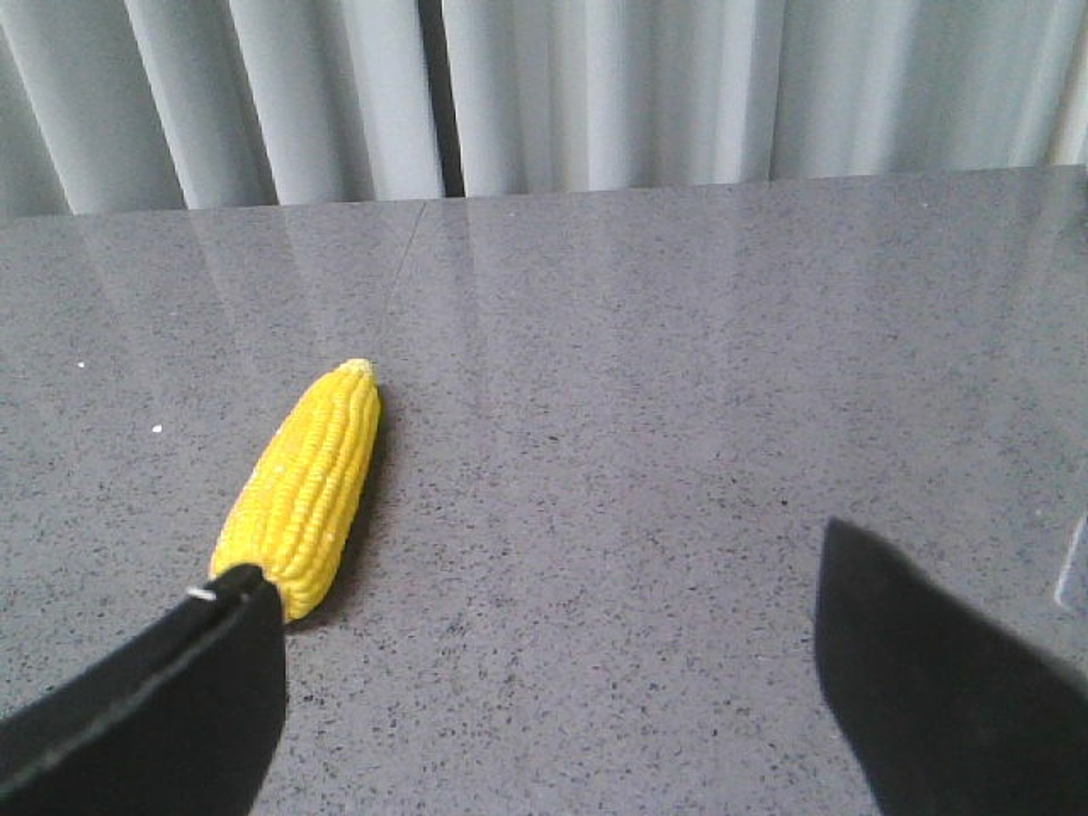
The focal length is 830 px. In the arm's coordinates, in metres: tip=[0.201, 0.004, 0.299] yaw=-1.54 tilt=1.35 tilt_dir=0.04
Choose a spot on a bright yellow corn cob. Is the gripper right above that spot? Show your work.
Bright yellow corn cob: pixel (293, 514)
Where the gripper would land: below the image
Offset right in the image ~ -0.122 m
Offset up in the image ~ 0.189 m
Image right, in the arm's axes = (cos(yaw), sin(yaw)) = (cos(-1.54), sin(-1.54)) = (0.031, -1.000)
Image up, in the arm's axes = (-sin(yaw), cos(yaw)) = (1.000, 0.031)
Move = offset right * image right + offset up * image up = -0.122 * (0.031, -1.000) + 0.189 * (1.000, 0.031) = (0.185, 0.128) m
Target = tip + move = (0.201, 0.004) + (0.185, 0.128) = (0.386, 0.132) m
Length of the move = sqrt(0.185**2 + 0.128**2) = 0.225 m
Lined up (within 0.02 m)? 0.225 >= 0.02, so no
